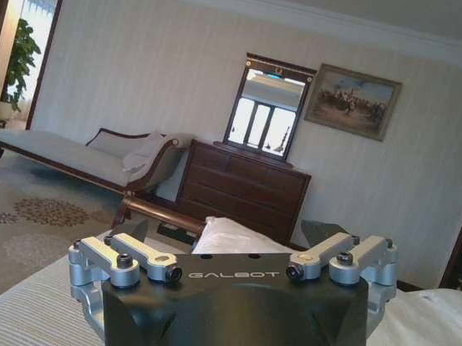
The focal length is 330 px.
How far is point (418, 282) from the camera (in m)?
3.24
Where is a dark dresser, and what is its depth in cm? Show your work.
Position in the image: (256, 190)
Opposite edges: (184, 174), (300, 207)
Span in pixels = √((300 - 184)² + (207 - 174)²) = 121 px
Actual span ≈ 111.6 cm
Depth = focal length · actual span / span in pixels = 330 · 111.6 / 121 = 304.4 cm
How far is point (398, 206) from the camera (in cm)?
325.8
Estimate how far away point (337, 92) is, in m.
3.32
